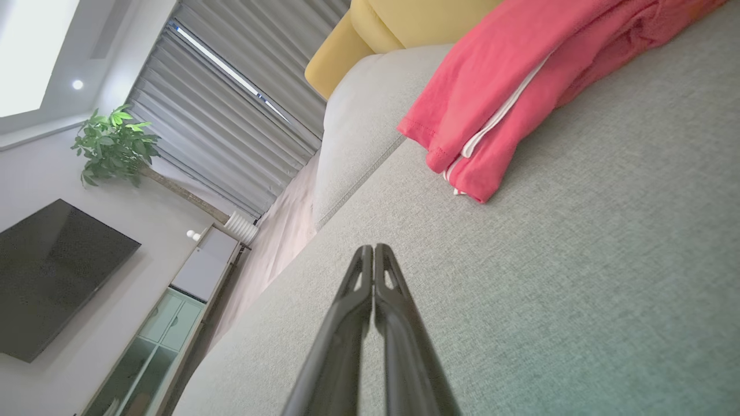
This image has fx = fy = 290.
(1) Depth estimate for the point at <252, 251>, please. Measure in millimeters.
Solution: The camera is 3042 millimeters from the point at <252, 251>.
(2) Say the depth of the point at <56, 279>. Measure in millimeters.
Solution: Roughly 1868 millimeters.
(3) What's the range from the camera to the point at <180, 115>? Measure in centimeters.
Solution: It's 336.3 centimeters away.
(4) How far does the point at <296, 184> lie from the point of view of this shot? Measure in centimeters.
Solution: Close to 334.2 centimeters.
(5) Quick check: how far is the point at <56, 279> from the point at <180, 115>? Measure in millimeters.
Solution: Estimated: 2285 millimeters.
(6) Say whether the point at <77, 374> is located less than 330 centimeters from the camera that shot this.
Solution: yes
